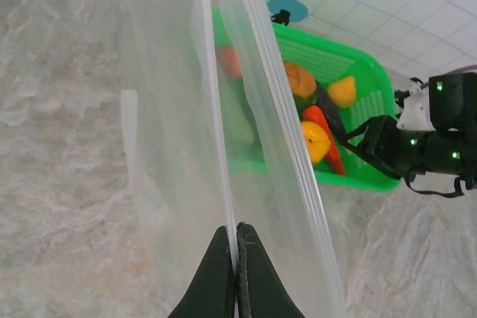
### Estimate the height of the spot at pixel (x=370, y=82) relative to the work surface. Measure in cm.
About 8.1 centimeters

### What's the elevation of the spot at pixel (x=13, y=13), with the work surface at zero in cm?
About 0.0 centimeters

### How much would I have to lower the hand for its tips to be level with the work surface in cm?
About 41.1 centimeters

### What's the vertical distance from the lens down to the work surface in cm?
About 50.5 centimeters

